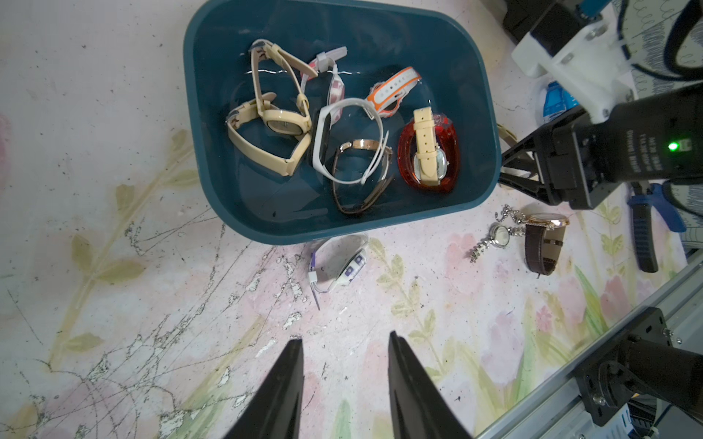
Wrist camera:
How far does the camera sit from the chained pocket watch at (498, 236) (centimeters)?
29.3
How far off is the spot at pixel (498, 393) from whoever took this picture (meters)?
0.280
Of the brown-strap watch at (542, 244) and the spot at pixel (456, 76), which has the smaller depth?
spot at pixel (456, 76)
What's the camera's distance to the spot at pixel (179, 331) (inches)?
7.6
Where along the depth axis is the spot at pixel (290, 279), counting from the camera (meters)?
0.221
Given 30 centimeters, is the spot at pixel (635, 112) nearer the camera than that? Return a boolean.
true
